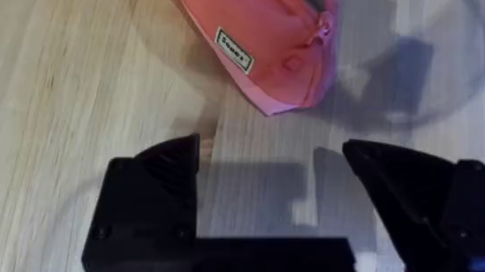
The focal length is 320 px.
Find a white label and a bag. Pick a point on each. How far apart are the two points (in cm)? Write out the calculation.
White label: pixel (238, 56), depth: about 23.8 cm
Bag: pixel (268, 34), depth: about 20.6 cm
Difference in the image plane: about 1.6 cm
Depth difference = 23.8 - 20.6 = 3.2 cm
Total distance = sqrt(difference in the image plane^2 + depth difference^2) = sqrt(1.6^2 + 3.2^2) = 3.6 cm
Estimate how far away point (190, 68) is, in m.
0.28
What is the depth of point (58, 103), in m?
0.27
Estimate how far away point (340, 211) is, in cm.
25.1
